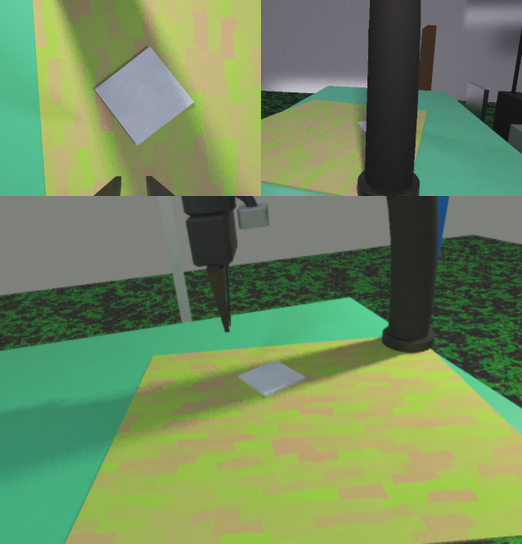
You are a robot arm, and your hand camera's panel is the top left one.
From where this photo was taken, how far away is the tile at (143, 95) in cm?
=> 22.7
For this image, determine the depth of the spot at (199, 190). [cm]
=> 22.5
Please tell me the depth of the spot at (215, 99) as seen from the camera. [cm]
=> 22.7
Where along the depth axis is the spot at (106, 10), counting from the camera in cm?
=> 23.8
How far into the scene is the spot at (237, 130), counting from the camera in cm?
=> 22.5
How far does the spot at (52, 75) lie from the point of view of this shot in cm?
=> 23.9
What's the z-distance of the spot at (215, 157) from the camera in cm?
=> 22.5
